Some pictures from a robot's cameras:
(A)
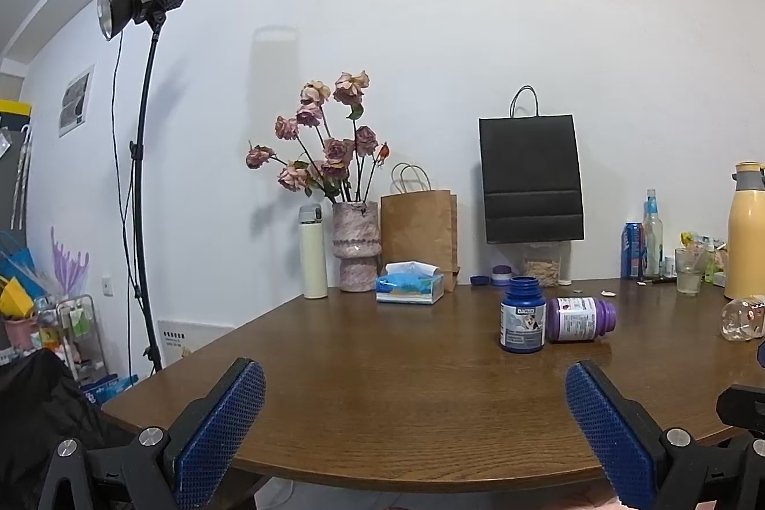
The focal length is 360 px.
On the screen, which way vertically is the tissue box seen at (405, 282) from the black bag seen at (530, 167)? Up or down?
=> down
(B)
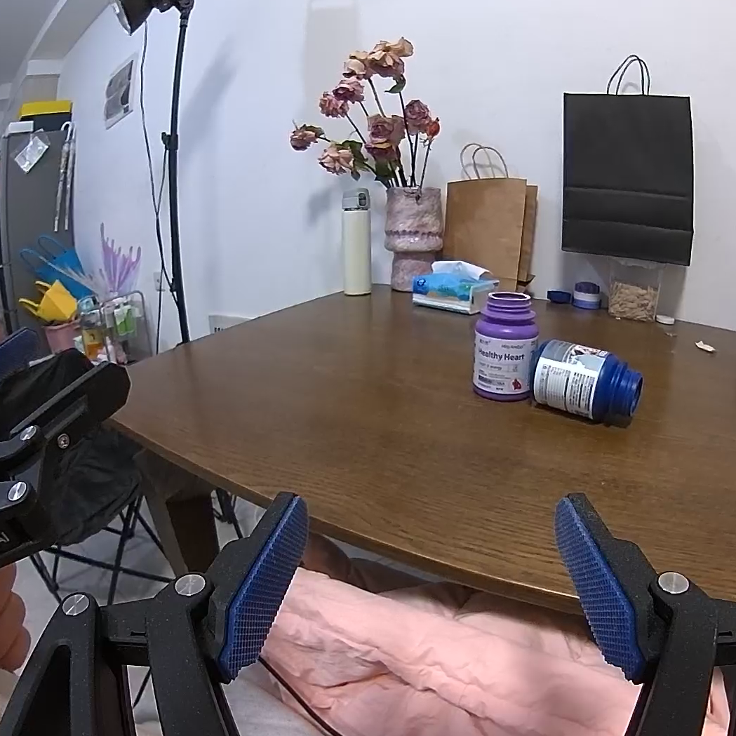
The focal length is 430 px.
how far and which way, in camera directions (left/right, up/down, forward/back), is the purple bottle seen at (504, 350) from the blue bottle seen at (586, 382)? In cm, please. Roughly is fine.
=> 7 left, then 3 up, then 5 forward
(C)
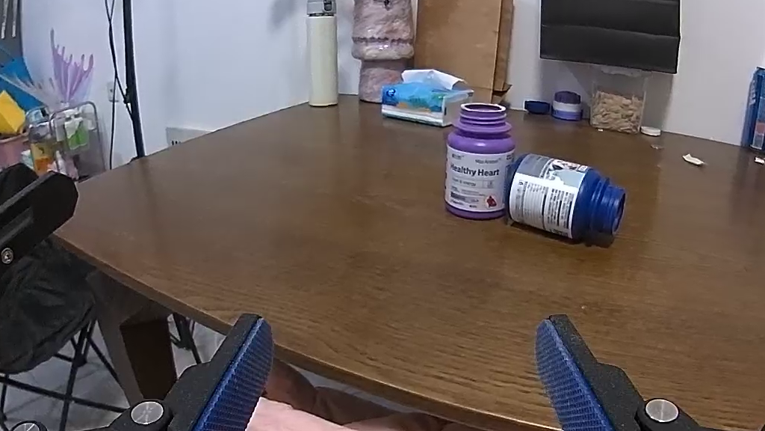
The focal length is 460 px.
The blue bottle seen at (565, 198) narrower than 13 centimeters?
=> Yes.
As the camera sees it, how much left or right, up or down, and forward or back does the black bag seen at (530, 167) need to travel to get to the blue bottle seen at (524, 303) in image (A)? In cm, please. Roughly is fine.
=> 15 left, then 29 down, then 39 back
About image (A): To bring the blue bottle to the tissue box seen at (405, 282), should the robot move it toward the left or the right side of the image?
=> left
